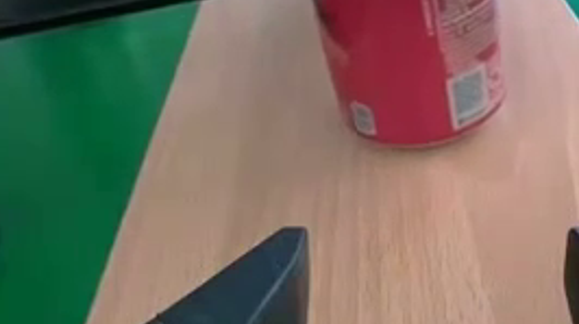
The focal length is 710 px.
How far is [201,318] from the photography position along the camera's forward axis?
0.076 metres

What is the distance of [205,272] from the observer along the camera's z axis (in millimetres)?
239

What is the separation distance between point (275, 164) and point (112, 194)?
13.1 centimetres

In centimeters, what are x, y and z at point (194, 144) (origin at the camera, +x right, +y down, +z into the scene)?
(-3.9, -0.8, 30.6)

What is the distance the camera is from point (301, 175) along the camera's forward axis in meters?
0.272

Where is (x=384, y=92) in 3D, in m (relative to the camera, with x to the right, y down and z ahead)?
(0.035, -0.025, 0.255)

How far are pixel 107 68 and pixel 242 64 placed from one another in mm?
174

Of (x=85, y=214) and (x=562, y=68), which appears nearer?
(x=562, y=68)

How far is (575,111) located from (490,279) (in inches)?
3.60

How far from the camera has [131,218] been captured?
0.272 meters

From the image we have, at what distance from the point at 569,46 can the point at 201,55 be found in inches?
7.26

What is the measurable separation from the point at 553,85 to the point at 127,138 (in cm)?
24.8

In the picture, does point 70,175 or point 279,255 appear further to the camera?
point 70,175

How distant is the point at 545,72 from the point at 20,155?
30.2cm

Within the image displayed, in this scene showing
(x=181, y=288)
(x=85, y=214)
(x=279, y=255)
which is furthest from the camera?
(x=85, y=214)

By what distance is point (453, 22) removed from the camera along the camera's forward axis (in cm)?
22.7

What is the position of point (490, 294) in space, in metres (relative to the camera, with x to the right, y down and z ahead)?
(0.059, 0.039, 0.202)

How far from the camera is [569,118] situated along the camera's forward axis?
257 mm

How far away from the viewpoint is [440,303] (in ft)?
0.670

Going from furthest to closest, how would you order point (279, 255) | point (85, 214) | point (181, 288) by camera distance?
point (85, 214), point (181, 288), point (279, 255)

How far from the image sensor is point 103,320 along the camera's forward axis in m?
0.230

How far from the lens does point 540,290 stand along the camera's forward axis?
0.197 meters
